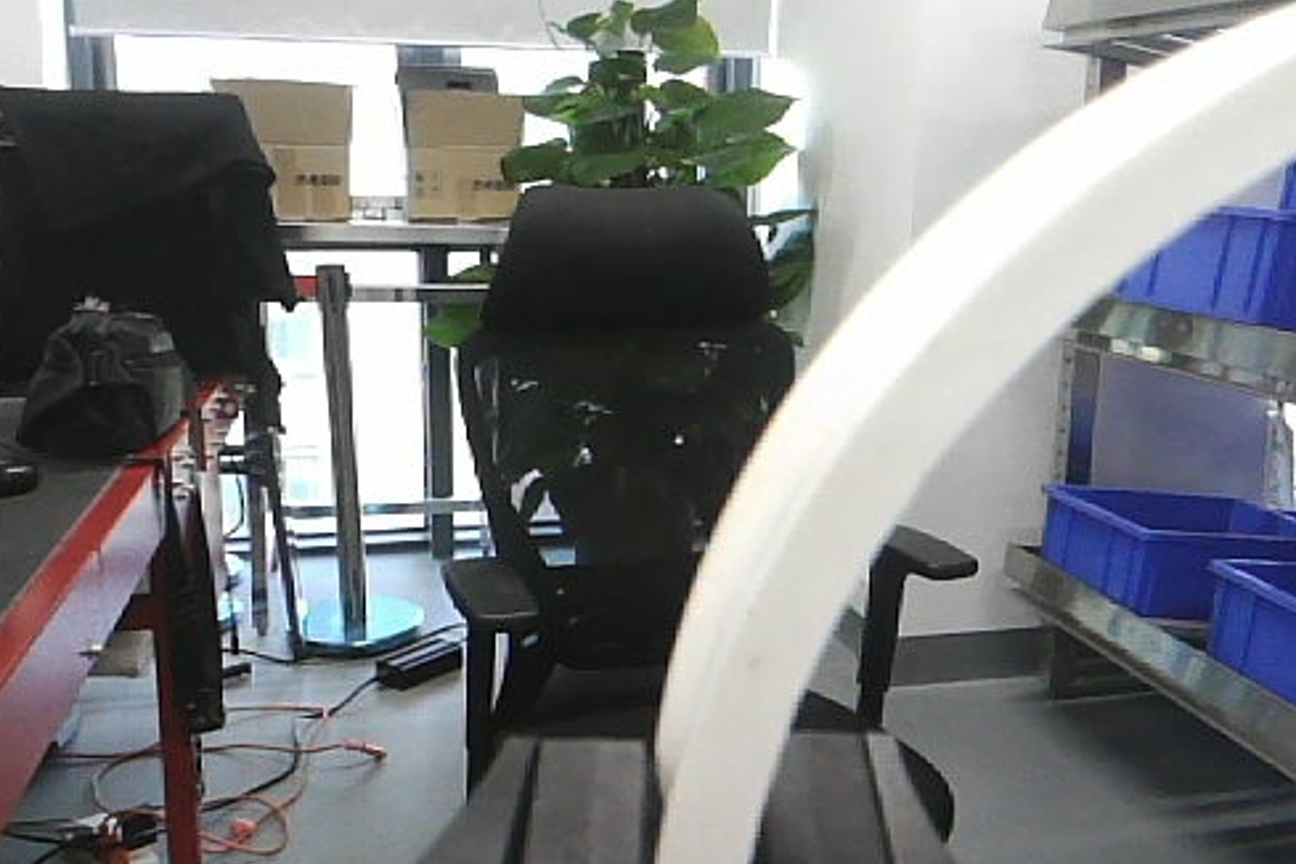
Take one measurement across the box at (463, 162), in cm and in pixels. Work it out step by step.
Actual size: about 26.4 cm
Opposite edges: (463, 91), (463, 218)
Size in the image = 218 - 91 = 127 px
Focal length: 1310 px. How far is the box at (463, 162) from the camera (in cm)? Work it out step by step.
Distance from the camera = focal length * actual size / size in the image = 1310 * 26.4 / 127 = 272.3 cm
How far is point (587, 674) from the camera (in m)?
1.832
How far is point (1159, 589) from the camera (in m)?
2.180
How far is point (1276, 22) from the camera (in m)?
0.080
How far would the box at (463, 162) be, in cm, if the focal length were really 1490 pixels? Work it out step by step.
Distance from the camera = focal length * actual size / size in the image = 1490 * 26.4 / 127 = 309.7 cm
